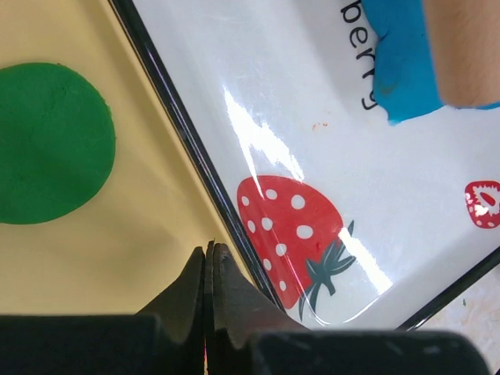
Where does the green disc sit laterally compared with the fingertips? 7.1 centimetres to the left.
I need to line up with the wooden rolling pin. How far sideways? 9.3 centimetres to the right.
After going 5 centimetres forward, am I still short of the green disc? No.
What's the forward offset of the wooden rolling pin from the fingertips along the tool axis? Roughly 5.3 centimetres.
